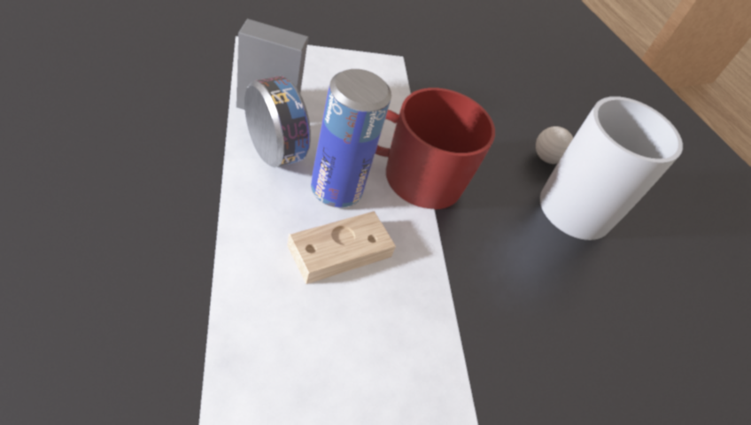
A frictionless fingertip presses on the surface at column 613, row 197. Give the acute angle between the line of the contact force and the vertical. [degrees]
89

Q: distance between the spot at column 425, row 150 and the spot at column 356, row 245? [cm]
11

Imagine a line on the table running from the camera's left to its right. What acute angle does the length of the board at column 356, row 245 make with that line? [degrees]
28

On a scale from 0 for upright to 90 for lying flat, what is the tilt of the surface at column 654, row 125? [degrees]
0

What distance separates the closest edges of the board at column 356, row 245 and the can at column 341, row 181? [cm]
2

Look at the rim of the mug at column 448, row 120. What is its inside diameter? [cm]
9

